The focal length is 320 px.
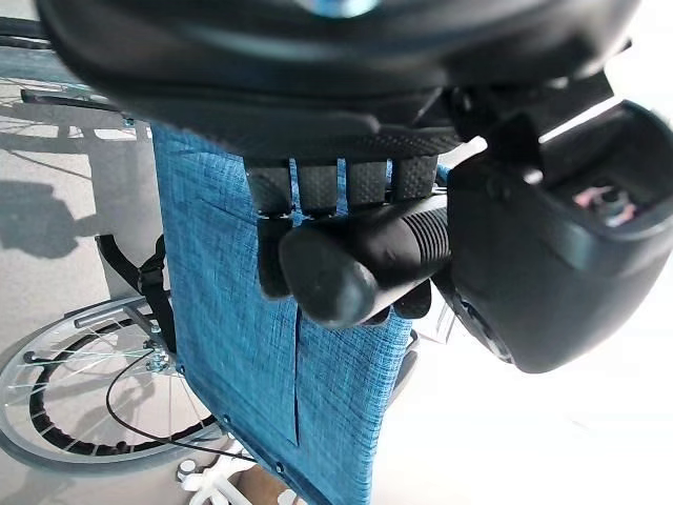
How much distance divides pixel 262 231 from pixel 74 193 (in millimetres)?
759

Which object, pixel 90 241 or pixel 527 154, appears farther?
pixel 90 241

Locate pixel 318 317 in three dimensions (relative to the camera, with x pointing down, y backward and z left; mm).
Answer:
(15, -92, 10)

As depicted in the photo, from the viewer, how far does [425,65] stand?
0.162ft

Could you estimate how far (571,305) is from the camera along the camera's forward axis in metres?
0.064

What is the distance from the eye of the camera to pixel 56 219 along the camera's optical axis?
637mm

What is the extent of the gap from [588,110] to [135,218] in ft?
2.901

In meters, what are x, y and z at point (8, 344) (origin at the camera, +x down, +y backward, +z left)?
(0.158, -0.619, 0.681)

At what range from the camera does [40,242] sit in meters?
0.624

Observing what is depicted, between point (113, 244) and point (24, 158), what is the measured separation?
21.4 centimetres

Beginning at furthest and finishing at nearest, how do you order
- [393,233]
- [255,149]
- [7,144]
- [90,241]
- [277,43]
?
[90,241]
[7,144]
[393,233]
[255,149]
[277,43]

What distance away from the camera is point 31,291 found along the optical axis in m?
0.631

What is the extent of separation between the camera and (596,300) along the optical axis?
0.062 m

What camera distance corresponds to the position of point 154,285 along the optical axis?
2.095 ft

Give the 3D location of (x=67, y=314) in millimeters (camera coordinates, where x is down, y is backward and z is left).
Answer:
(108, -693, 622)

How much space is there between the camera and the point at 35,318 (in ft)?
2.123

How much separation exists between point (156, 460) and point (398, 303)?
1.934 ft

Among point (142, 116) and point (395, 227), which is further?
point (395, 227)

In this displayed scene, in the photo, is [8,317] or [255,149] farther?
[8,317]

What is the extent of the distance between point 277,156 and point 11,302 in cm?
84.3

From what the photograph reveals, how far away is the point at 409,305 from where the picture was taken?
135 mm

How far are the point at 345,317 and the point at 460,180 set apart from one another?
0.148 feet

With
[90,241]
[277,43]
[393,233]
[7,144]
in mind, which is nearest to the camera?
[277,43]
